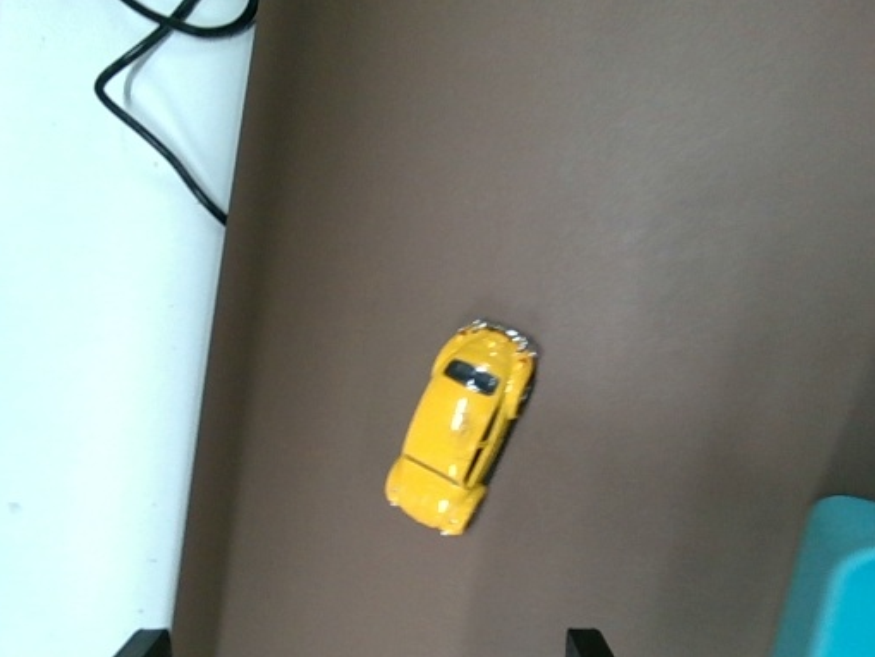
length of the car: 10.7cm.
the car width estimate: 4.5cm.
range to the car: 31.4cm.
